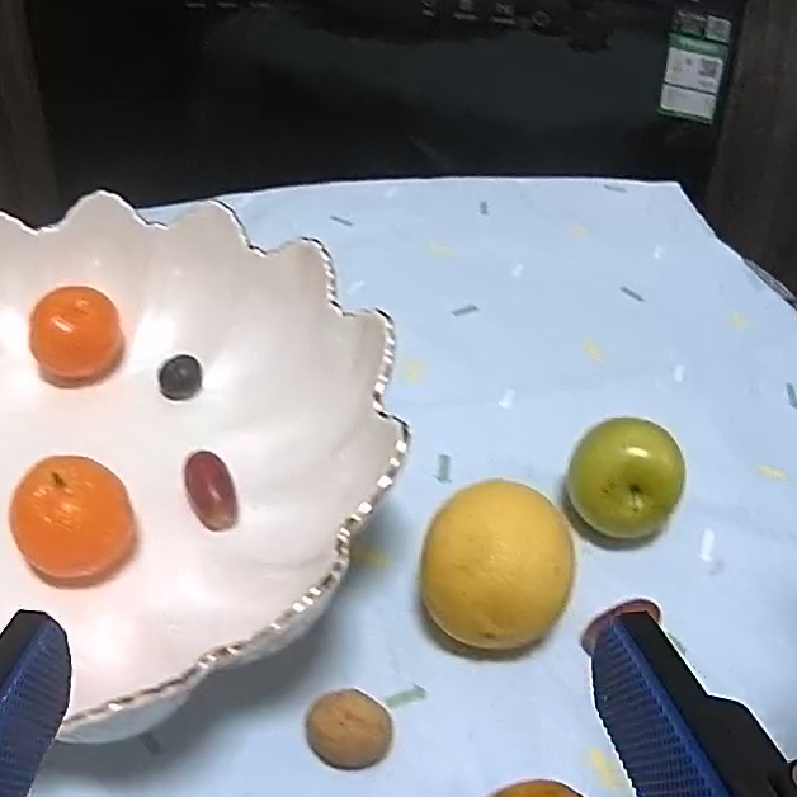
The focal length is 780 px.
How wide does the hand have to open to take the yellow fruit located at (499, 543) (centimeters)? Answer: Roughly 5 centimeters.
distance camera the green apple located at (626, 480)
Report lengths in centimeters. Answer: That's 28 centimeters.
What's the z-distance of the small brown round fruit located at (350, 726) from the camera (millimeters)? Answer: About 227 millimeters.
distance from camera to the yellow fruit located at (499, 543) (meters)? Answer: Maybe 0.24 meters.
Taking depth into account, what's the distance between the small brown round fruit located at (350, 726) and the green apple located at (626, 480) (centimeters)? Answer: 14 centimeters
